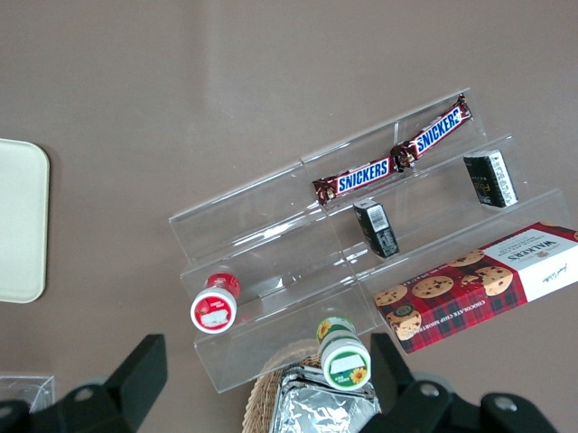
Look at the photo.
Question: What depth would a depth sensor at the camera report for the spot at pixel 495,256 (m)? Reply in plain English.
Answer: That's 0.401 metres.

Question: What is the depth value of the spot at pixel 305,227 (m)? Reply in plain English.
Answer: Approximately 0.584 metres.

Question: Between the spot at pixel 219,21 and the spot at pixel 495,256, how far is it (m)? Reply in plain English.
Answer: Around 0.493 metres.

Question: Could you estimate how far the spot at pixel 219,21 is from the camera (m)? Reply in plain English.
Answer: Somewhere near 0.536 metres.

Question: Compute the depth of the spot at pixel 263,288 in camera coordinates. Report lengths in m. Reply in plain English.
Answer: Roughly 0.596 metres from the viewpoint.

